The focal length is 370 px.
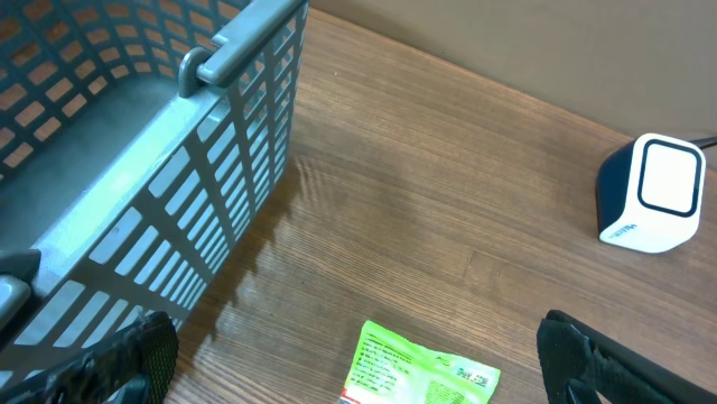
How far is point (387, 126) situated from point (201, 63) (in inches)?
14.57

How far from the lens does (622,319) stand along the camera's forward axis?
422 mm

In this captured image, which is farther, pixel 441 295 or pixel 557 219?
pixel 557 219

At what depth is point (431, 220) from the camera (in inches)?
17.51

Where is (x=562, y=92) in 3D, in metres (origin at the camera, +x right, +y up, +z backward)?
(0.302, 0.163, -0.534)

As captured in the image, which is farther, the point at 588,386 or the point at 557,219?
the point at 557,219

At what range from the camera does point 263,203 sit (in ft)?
1.286

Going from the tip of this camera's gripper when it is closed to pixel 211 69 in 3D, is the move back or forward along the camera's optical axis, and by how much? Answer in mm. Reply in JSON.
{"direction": "forward", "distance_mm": 49}

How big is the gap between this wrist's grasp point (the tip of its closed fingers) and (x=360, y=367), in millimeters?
281

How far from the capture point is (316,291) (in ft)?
1.281

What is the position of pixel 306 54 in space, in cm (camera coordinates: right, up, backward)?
(-7.8, 21.8, -53.5)

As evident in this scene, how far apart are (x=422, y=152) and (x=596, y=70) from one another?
26.1 centimetres

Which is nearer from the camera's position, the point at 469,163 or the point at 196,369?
the point at 196,369

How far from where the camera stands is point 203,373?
0.344 meters

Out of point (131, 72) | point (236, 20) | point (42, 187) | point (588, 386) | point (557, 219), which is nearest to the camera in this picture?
point (588, 386)

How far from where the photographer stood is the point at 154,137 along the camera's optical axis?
0.138 m

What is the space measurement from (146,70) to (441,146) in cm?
37.7

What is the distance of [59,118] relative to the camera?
385 mm

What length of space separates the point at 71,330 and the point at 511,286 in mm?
404

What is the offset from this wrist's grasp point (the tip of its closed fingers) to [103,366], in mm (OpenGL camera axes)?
(-48, 2, 26)

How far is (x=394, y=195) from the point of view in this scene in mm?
453

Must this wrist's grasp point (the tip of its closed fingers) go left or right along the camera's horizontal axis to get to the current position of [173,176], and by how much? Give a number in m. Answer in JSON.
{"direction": "left", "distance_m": 0.089}

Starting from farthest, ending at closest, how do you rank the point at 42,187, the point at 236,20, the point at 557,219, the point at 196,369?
1. the point at 557,219
2. the point at 42,187
3. the point at 196,369
4. the point at 236,20

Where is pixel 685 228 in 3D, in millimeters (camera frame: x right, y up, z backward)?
(376, -30, -415)

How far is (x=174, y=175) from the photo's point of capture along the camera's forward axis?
176 mm

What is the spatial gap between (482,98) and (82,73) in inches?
20.08

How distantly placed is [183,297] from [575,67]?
1.805ft
